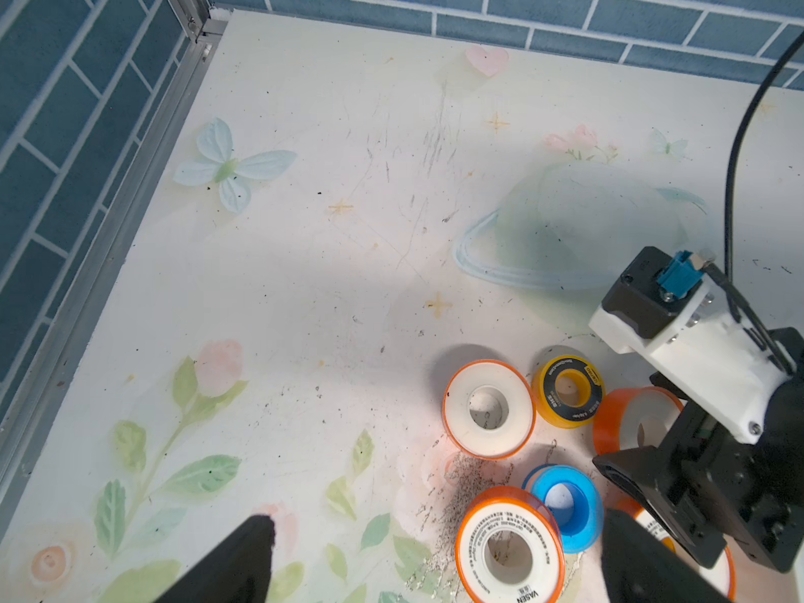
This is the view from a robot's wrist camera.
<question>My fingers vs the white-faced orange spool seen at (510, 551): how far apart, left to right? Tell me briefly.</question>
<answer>Just about 2.2in to the right.</answer>
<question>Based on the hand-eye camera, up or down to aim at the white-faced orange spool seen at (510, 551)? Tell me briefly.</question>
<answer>Down from the camera's view.</answer>
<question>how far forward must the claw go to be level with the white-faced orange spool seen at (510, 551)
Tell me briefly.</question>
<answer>3.6in or so.</answer>
